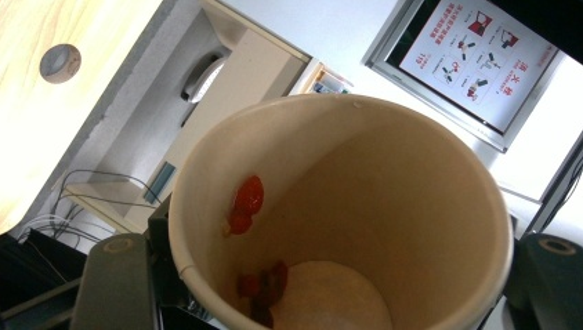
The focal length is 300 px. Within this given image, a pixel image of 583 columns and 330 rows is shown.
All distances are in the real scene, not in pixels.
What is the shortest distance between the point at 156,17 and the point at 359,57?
929 millimetres

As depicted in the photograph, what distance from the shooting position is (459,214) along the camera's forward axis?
0.084 m

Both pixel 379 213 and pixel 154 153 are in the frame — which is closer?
pixel 379 213

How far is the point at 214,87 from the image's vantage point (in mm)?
1466

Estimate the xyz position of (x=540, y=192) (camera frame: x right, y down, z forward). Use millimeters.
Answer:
(1203, 133, 1439)

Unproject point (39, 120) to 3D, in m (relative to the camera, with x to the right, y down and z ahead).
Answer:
(-0.300, -0.053, 0.354)

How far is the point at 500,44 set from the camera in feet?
4.530

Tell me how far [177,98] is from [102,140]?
1.815 feet

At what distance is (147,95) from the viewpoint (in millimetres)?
1565

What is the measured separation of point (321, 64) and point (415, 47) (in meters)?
0.443

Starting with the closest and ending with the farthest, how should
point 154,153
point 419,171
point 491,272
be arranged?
point 491,272
point 419,171
point 154,153

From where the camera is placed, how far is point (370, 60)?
1.409 metres

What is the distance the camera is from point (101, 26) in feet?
1.170

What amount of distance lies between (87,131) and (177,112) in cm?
70.0

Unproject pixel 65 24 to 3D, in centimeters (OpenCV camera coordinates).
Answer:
(-23.9, -14.9, 31.5)

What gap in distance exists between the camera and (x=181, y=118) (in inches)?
82.05

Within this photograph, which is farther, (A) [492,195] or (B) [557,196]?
(B) [557,196]

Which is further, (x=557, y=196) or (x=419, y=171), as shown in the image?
(x=557, y=196)

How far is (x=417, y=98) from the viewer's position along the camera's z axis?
4.600 feet

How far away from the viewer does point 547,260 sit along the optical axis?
2.42 inches

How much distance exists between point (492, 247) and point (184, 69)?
6.214 ft

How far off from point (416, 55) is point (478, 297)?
5.067 ft

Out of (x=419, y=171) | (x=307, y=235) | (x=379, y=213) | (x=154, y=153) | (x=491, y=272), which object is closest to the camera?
(x=491, y=272)
